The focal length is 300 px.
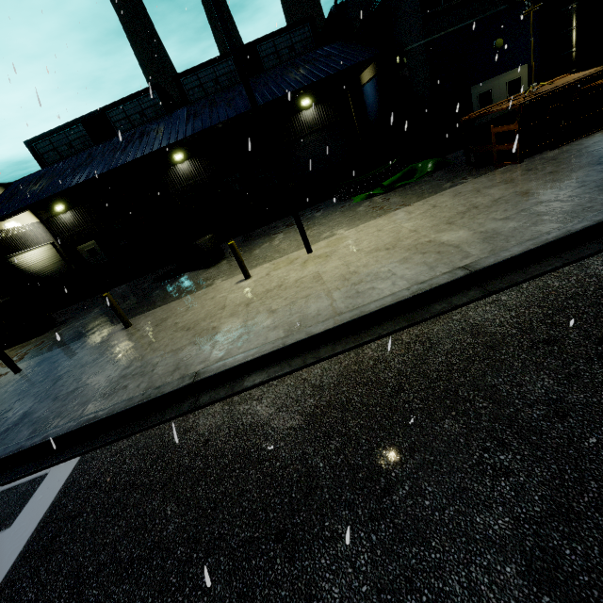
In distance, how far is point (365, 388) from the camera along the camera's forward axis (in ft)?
13.0

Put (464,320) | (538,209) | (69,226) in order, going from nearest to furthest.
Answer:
(464,320) → (538,209) → (69,226)

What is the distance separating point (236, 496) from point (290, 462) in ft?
2.23

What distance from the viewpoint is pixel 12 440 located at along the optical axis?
5.72 meters

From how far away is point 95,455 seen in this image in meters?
4.83

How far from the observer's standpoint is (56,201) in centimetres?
2127

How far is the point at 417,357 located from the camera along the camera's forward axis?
4.11 m

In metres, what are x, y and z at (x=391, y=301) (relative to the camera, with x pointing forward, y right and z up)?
(5.05, 1.51, 0.01)

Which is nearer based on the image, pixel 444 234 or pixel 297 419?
pixel 297 419

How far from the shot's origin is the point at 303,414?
156 inches

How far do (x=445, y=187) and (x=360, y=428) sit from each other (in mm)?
10066

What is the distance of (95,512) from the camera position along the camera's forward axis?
3822mm

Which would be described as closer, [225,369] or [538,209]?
[225,369]

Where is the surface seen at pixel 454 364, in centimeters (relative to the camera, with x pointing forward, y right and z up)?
(378, 192, -78)

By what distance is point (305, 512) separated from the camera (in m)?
2.88

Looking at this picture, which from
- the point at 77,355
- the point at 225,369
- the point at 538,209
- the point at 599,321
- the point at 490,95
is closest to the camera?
the point at 599,321

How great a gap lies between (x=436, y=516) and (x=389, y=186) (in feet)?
42.4

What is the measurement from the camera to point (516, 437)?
2770mm

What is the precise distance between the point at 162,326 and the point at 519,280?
8.11 metres

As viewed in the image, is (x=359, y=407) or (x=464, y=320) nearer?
(x=359, y=407)

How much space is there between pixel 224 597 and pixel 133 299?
13.1m

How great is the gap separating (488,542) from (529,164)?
10.3m

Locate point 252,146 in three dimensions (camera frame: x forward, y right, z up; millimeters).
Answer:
(21359, -3504, 10980)
